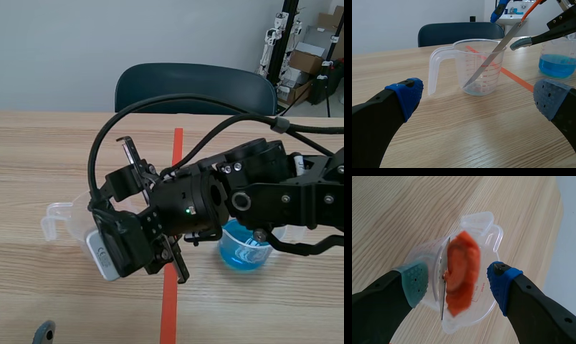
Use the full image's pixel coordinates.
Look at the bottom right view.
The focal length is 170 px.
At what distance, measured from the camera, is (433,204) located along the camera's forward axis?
232mm

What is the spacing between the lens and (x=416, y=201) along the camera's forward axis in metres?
0.215

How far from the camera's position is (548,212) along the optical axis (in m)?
0.538

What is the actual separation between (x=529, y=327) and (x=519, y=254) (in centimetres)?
35.9

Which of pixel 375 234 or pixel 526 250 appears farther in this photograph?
pixel 526 250

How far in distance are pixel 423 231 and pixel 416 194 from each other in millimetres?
47

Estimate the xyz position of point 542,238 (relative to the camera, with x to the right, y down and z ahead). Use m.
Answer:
(0.244, -0.068, 0.506)

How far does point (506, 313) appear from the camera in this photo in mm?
88

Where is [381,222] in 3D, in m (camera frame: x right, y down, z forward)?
(-0.090, -0.041, 0.187)

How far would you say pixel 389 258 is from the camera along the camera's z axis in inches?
7.62

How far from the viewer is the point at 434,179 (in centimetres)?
23.3

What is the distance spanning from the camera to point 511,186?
1.234 feet

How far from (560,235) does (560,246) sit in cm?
7.0

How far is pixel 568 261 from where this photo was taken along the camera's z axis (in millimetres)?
794

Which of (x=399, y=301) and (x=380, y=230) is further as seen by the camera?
(x=380, y=230)

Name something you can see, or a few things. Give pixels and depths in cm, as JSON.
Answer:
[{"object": "plate", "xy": [443, 290], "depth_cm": 13.4}]

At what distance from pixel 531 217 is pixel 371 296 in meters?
0.462
